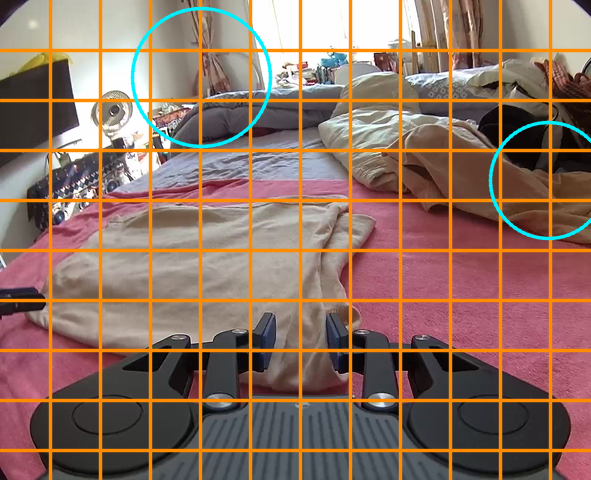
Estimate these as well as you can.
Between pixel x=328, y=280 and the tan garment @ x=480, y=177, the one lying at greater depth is the tan garment @ x=480, y=177.
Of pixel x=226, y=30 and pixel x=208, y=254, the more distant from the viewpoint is pixel x=226, y=30.
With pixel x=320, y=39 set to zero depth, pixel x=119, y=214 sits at -182 centimeters.
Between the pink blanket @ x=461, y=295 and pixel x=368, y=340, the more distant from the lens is the pink blanket @ x=461, y=295.
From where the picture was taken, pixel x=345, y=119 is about 64 centimeters away.
